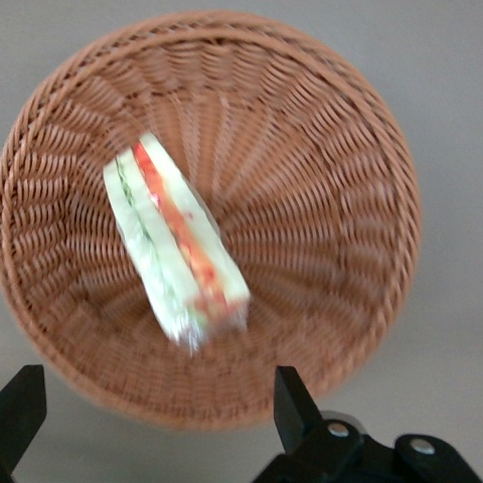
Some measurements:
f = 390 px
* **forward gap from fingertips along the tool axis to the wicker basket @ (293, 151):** 146 mm
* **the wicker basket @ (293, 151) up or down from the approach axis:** up
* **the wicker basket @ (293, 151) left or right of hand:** right
